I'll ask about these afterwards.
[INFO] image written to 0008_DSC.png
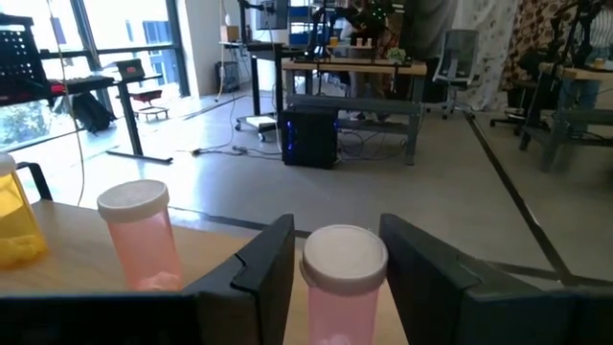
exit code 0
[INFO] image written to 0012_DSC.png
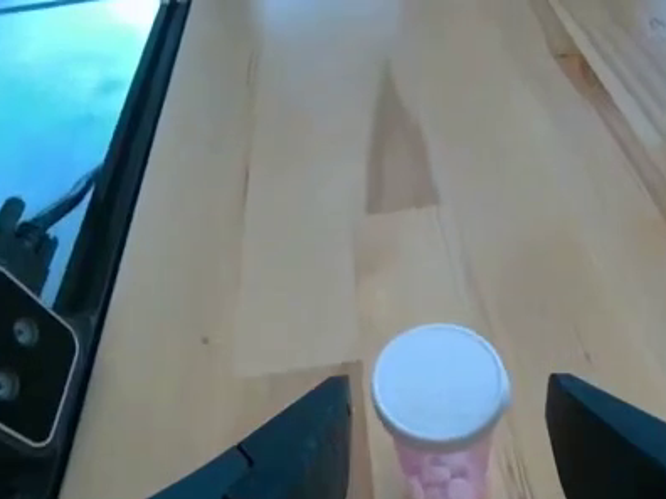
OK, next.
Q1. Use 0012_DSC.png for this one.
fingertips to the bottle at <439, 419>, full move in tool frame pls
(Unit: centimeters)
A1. It's 0.4 centimeters left, 0.1 centimeters down and 0.8 centimeters back.

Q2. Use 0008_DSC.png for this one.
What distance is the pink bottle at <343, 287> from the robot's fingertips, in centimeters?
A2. About 2.6 centimeters from the pink bottle at <343, 287>.

